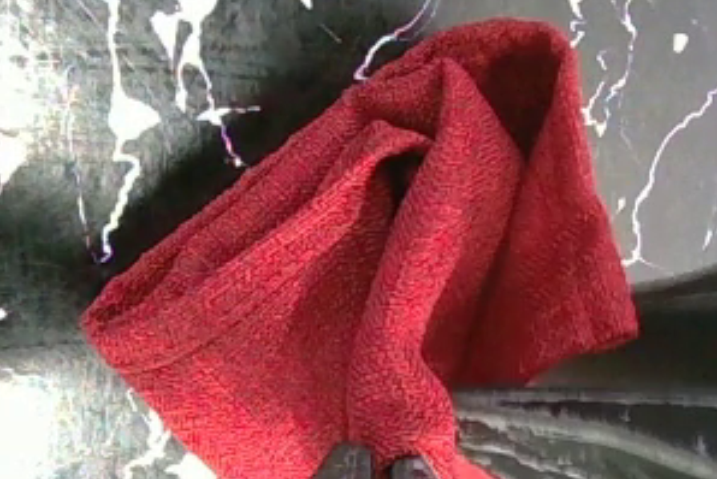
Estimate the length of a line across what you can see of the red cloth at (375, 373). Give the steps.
Physical span ≈ 7.9 cm
Edge pixels: (169, 423), (633, 313)
Span in pixels = √((633 − 169)² + (423 − 313)²) = 477 px
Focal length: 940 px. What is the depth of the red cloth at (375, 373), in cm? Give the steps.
Distance = focal length × physical span / span in pixels = 940 × 7.9 / 477 = 15.6 cm
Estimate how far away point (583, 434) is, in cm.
14.9
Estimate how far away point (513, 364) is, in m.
0.161
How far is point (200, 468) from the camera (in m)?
0.188
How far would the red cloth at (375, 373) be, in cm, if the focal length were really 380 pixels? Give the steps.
Distance = focal length × physical span / span in pixels = 380 × 7.9 / 477 = 6.3 cm
